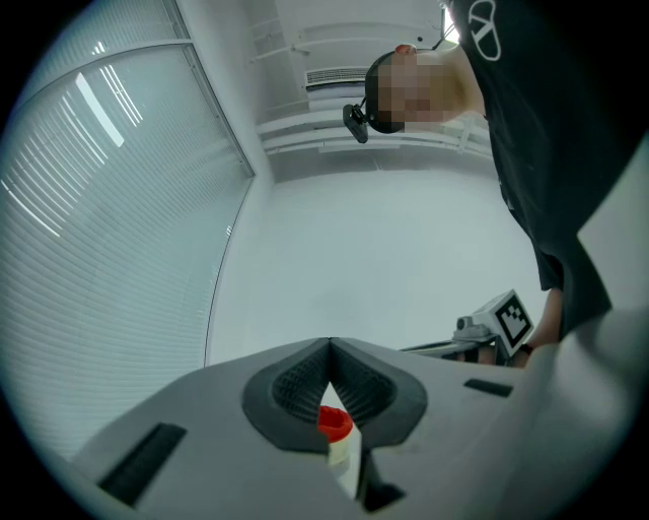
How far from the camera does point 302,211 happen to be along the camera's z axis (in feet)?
4.050

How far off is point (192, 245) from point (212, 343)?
0.491 metres

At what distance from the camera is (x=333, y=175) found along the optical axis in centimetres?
141.1

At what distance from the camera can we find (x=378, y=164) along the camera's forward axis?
1418mm

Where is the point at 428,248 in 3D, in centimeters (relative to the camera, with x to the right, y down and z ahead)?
(71.5, -8.7, 93.4)

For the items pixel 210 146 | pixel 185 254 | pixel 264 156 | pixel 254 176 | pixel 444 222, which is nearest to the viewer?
pixel 185 254

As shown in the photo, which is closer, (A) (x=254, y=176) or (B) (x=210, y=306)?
(B) (x=210, y=306)

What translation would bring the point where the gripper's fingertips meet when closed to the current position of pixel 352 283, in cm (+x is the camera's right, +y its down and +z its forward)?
(16.0, 8.6, 80.1)

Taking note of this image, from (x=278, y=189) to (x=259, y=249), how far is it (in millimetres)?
708

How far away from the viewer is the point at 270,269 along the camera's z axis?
103.7 cm

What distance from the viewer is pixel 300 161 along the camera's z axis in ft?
5.316

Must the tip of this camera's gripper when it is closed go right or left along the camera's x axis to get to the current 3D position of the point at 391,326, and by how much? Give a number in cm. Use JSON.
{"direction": "right", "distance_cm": 36.5}

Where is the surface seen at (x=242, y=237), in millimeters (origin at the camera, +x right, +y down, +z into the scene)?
(-557, -162, 963)

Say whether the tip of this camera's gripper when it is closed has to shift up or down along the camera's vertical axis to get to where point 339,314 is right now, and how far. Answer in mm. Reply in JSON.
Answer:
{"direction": "down", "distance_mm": 252}

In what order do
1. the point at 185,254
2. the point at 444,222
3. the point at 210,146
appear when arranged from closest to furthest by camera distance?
1. the point at 185,254
2. the point at 210,146
3. the point at 444,222

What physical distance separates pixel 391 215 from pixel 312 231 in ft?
2.025

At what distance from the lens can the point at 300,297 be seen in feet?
3.023

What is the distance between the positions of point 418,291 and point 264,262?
41.19 inches

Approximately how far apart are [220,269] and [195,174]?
0.530m

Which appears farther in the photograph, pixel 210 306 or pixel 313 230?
pixel 313 230

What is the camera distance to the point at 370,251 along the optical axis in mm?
988

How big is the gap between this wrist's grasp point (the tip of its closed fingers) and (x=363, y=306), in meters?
0.791

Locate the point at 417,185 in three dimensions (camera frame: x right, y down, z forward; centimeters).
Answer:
(86.2, -70.4, 121.1)

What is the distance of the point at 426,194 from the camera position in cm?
114.9

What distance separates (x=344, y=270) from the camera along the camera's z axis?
954 mm

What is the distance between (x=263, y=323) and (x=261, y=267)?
1.289 ft

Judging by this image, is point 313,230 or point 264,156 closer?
point 313,230
